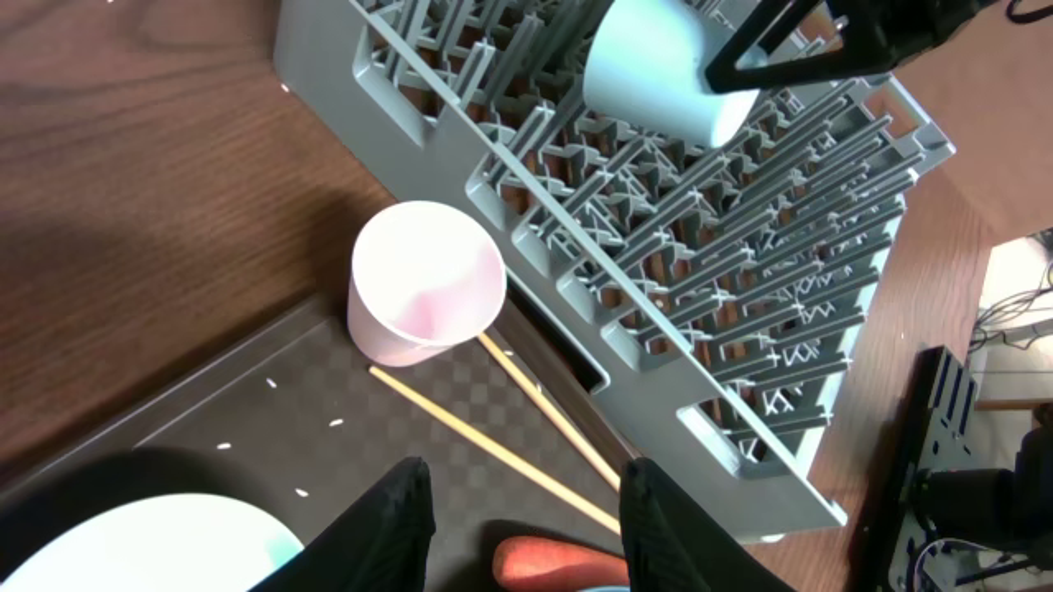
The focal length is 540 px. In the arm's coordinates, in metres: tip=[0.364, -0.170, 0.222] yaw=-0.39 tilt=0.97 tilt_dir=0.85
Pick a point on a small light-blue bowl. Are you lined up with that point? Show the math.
Small light-blue bowl: pixel (150, 535)
Spot straight below the gripper: (342, 523)
Gap right in the picture ≈ -0.080 m
Gap up in the picture ≈ -0.008 m
Picture right, in the arm's axes = (cos(yaw), sin(yaw)) = (cos(-0.39), sin(-0.39)) = (0.925, -0.380)
Picture up, in the arm's axes = (-sin(yaw), cos(yaw)) = (0.380, 0.925)
Move = gap right × picture right + gap up × picture up = -0.080 × (0.925, -0.380) + (-0.008) × (0.380, 0.925) = (-0.077, 0.023) m
New position = tip + move = (0.364, -0.170) + (-0.077, 0.023) = (0.287, -0.147) m
Distance to move = √((-0.077)² + 0.023²) = 0.080 m
Lined up (within 0.02 m)? 0.080 ≥ 0.02, so no
